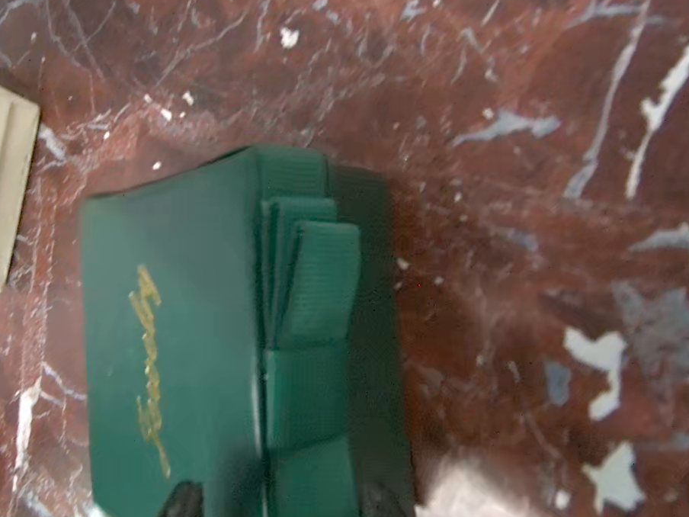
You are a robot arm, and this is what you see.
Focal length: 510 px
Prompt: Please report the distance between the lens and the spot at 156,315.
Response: 11.6 centimetres

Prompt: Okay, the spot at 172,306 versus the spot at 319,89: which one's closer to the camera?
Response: The spot at 172,306

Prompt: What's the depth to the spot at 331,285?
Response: 9.5 centimetres

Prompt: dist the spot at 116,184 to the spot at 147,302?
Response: 8.4 centimetres

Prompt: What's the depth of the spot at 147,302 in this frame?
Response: 11.9 centimetres

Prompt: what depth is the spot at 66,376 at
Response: 20.5 centimetres

